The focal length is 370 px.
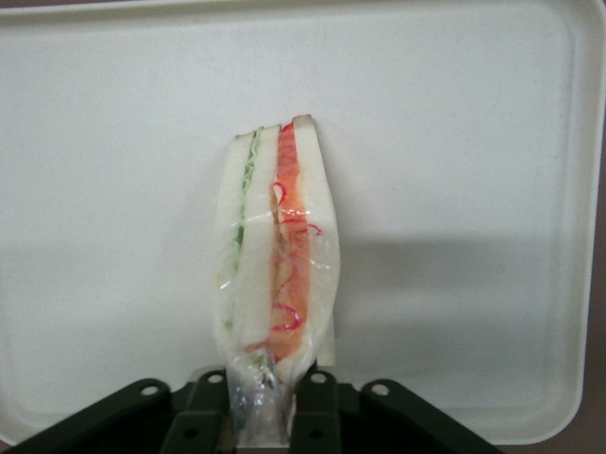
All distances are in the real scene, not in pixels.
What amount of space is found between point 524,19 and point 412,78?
66 mm

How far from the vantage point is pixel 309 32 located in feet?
0.670

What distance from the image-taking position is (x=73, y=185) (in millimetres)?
223

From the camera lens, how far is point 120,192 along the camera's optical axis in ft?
0.729

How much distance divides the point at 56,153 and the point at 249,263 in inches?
6.62

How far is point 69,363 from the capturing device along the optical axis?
0.792 ft

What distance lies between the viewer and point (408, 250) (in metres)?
0.219

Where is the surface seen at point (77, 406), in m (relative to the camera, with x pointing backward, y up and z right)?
(-0.246, -0.117, -0.154)

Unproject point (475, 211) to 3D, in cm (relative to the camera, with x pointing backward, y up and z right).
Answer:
(-21.4, 1.2, 9.9)

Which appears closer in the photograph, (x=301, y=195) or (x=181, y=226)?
(x=301, y=195)

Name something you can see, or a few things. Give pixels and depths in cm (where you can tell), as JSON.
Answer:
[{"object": "sandwich", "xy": [276, 252], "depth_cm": 13.2}, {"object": "cream tray", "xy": [455, 142]}]

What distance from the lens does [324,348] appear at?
145mm

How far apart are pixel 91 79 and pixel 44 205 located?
0.082 m

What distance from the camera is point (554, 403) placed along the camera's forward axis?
22.7cm

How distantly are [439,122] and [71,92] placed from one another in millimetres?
214

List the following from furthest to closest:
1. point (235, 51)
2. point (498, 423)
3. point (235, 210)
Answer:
1. point (498, 423)
2. point (235, 51)
3. point (235, 210)

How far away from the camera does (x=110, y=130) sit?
0.217 m

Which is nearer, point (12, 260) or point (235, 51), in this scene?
point (235, 51)
